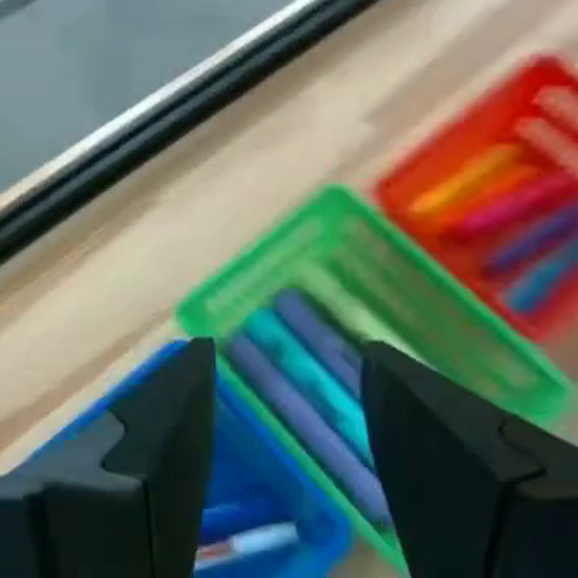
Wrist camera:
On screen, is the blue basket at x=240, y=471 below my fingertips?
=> yes
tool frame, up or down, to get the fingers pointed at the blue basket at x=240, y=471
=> down
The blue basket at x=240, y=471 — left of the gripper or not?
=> yes
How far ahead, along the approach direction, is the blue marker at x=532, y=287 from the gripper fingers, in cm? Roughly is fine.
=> roughly 20cm
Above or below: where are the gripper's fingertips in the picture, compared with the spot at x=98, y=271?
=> below
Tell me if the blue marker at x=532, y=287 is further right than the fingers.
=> yes
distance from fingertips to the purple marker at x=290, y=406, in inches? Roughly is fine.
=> roughly 7in
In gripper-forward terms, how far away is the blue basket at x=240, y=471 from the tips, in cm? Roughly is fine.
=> roughly 14cm
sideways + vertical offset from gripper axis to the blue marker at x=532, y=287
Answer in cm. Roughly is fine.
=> right: 15cm, then down: 6cm
